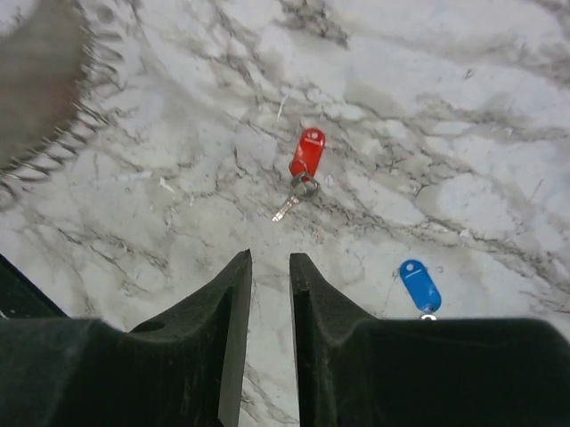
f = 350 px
Query: Drag the blue key seen at x=422, y=289 horizontally toward the nearest side edge of the frame. Which of its sides is at the front, left or right?
Result: Right
Query: If the arms must not cross, with one working from the image's left and the other from its right, which object goes to the right arm, the blue key seen at x=422, y=289 or the red key tag seen at x=312, y=142?
Result: The blue key
Query: Rejecting the object shown higher in the frame, which of the blue key seen at x=422, y=289 or the red key tag seen at x=312, y=142 would be chosen?
Result: The blue key
